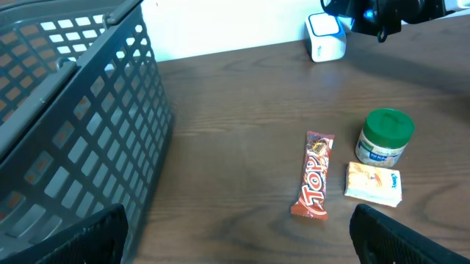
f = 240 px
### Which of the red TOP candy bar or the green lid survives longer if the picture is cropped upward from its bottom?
the green lid

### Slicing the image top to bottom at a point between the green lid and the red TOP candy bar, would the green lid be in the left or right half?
right

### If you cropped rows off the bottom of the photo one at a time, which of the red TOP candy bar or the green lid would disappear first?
the red TOP candy bar

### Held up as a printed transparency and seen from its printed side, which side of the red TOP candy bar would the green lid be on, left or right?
right

